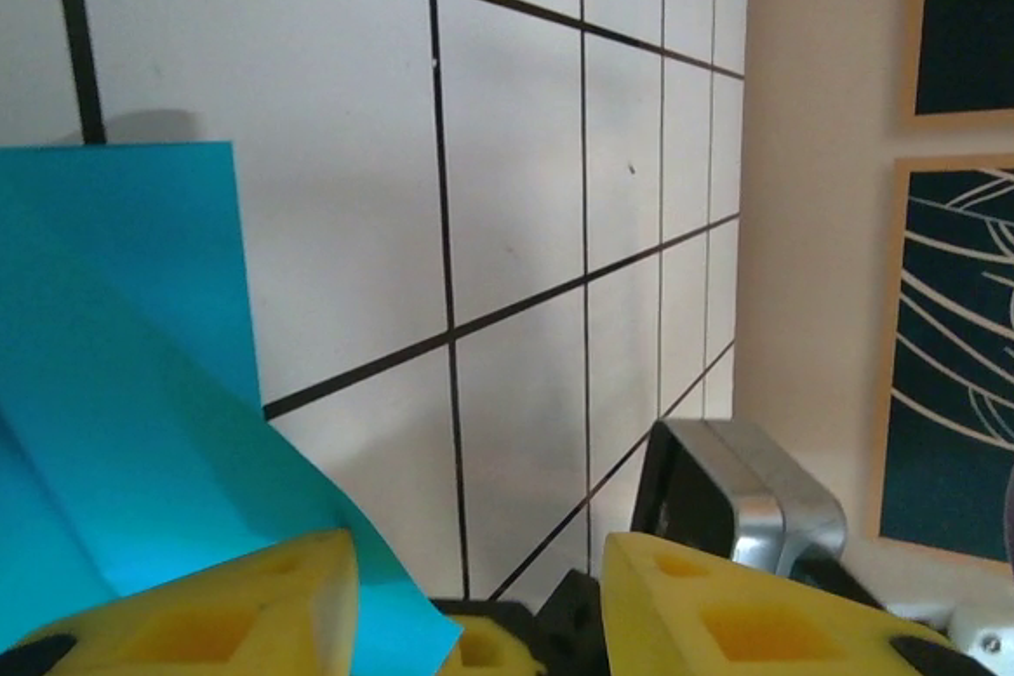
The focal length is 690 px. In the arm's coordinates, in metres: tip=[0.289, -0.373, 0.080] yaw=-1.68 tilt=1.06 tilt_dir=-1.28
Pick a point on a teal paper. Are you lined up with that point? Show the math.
Teal paper: at (39, 315)
Going straight down, the gripper lands at: (162, 474)
Offset right in the picture ≈ -0.025 m
Offset up in the picture ≈ 0.033 m
Picture right, in the arm's axes = (cos(yaw), sin(yaw)) = (cos(-1.68), sin(-1.68)) = (-0.109, -0.994)
Picture up, in the arm's axes = (-sin(yaw), cos(yaw)) = (0.994, -0.109)
Move = offset right × picture right + offset up × picture up = -0.025 × (-0.109, -0.994) + 0.033 × (0.994, -0.109) = (0.036, 0.021) m
Target = tip + move = (0.289, -0.373) + (0.036, 0.021) = (0.325, -0.352) m
Length of the move = √(0.036² + 0.021²) = 0.042 m
Lined up (within 0.02 m)? 0.042 ≥ 0.02, so no
